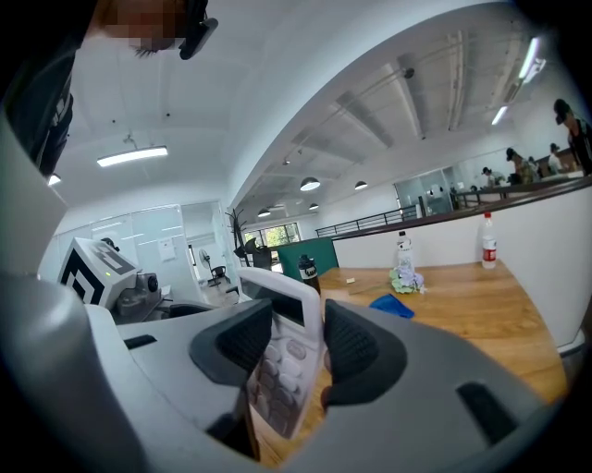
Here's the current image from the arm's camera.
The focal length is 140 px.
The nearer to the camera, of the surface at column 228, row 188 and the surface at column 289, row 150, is the surface at column 228, row 188.
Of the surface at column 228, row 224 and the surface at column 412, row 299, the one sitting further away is the surface at column 228, row 224.
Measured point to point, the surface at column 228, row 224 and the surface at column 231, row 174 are 1.15 m apart.
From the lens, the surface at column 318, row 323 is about 0.08 m away.
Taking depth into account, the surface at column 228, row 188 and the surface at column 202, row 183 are 0.67 m apart.
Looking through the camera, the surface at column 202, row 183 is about 2.84 m away.
